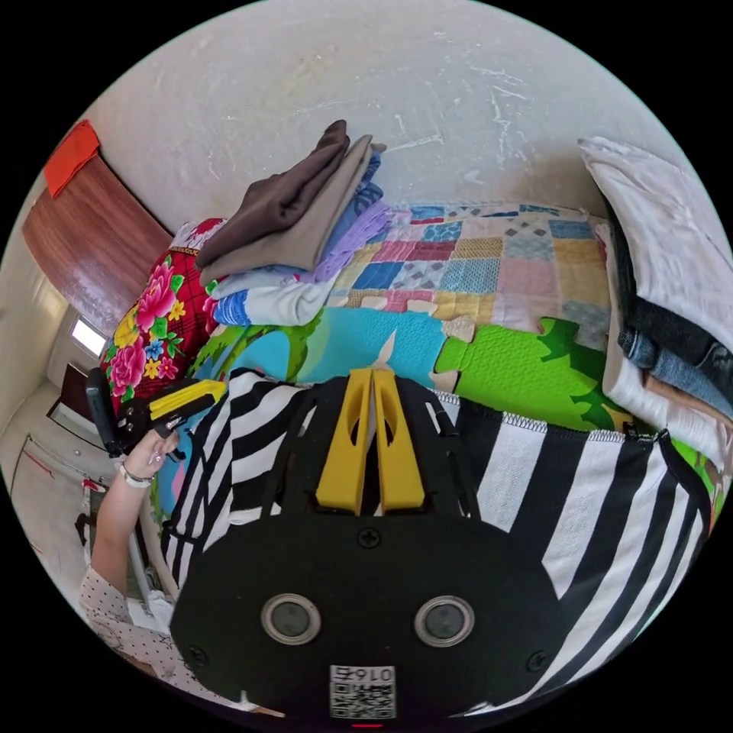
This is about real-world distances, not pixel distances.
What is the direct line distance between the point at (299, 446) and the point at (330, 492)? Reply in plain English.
Best guess: 2.1 centimeters.
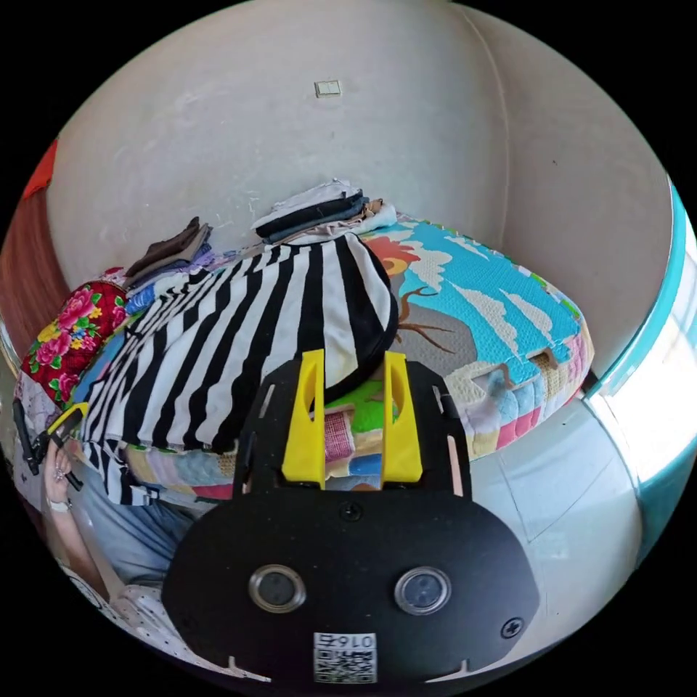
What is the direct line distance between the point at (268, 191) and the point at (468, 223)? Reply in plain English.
Best guess: 145.4 centimeters.
